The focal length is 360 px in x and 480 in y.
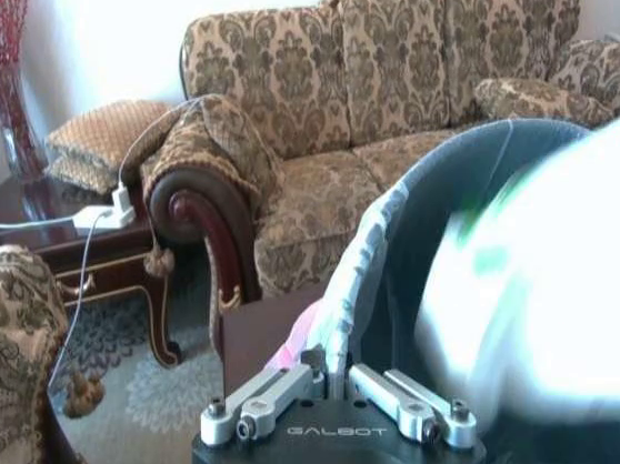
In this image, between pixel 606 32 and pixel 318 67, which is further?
pixel 606 32

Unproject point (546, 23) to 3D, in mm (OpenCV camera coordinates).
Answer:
(1223, -810, 1886)

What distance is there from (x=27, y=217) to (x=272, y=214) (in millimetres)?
996

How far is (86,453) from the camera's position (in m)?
1.247

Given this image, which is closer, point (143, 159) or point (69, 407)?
point (69, 407)

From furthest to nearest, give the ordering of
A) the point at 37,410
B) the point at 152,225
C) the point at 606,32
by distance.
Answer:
the point at 606,32, the point at 152,225, the point at 37,410

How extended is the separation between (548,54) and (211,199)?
1.846 meters

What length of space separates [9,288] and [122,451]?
28.54 inches

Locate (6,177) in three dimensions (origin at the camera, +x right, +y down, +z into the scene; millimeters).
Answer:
(-1608, -218, 1883)

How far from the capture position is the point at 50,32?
1.736 meters

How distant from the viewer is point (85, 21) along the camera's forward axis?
175.2cm

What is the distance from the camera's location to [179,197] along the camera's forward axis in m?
1.185

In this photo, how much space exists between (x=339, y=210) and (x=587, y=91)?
1.379 meters

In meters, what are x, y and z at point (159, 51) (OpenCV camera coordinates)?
(-0.775, -0.696, 1.852)

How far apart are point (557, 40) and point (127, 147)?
7.068 ft

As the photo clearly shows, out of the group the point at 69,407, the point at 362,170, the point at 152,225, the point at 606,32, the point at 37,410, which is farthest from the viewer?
the point at 606,32

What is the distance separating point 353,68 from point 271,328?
4.159 feet

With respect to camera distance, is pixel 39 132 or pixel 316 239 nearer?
pixel 316 239

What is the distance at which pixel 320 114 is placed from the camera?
69.80 inches

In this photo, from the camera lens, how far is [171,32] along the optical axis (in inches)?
72.44

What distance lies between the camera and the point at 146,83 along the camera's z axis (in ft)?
6.171

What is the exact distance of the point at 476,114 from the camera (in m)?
1.900

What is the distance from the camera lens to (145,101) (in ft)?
5.691
